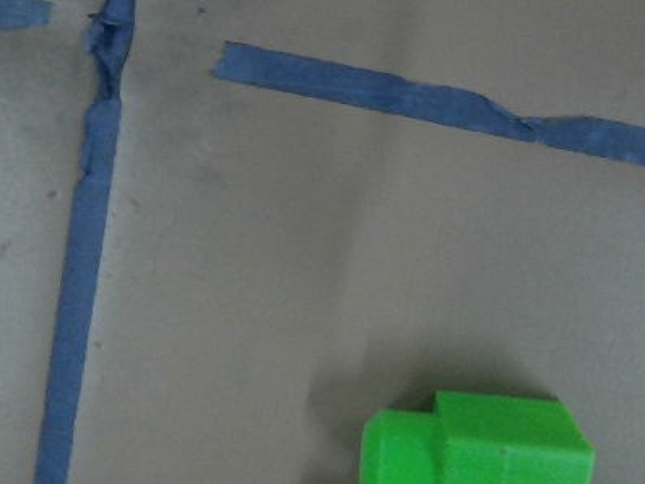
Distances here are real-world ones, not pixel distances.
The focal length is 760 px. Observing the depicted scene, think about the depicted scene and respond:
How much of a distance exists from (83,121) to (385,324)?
10.1cm

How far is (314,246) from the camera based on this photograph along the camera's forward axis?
21.2cm

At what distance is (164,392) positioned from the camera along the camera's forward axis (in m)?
0.223

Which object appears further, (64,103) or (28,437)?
(28,437)

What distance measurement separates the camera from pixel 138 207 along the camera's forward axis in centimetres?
21.1

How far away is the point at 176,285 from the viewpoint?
0.708 feet

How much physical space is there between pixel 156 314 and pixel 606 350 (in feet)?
0.425

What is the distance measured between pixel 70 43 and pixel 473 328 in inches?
5.36

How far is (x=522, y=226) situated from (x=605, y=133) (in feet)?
0.108

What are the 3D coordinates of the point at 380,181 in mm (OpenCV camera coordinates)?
(16, -17, 207)

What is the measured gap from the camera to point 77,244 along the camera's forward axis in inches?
8.44

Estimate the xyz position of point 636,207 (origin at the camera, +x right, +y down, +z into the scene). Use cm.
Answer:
(8.6, -1.0, 20.7)

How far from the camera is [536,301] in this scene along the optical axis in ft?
0.700

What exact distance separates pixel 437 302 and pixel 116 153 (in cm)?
9.9

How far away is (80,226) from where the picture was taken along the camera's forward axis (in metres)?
0.213

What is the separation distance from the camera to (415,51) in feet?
0.656

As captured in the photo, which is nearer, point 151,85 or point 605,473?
point 151,85

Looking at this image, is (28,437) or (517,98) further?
(28,437)

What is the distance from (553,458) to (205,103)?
5.09 inches

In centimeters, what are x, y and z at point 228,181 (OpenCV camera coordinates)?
(-2.6, -1.7, 20.9)

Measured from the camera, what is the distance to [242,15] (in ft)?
0.654
